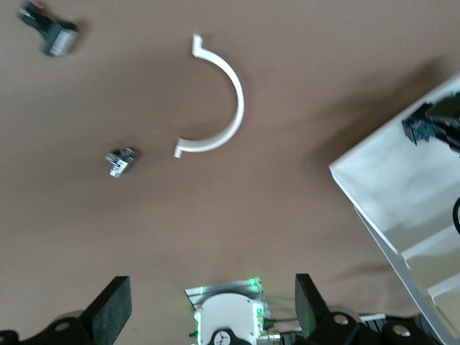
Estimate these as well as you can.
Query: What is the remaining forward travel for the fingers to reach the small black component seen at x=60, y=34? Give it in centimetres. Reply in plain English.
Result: Along the gripper's pointing direction, the small black component seen at x=60, y=34 lies ahead of the fingertips by 22.3 cm.
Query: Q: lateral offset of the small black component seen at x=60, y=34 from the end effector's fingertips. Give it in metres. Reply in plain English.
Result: Compared with the fingertips, the small black component seen at x=60, y=34 sits off to the side by 0.219 m left.
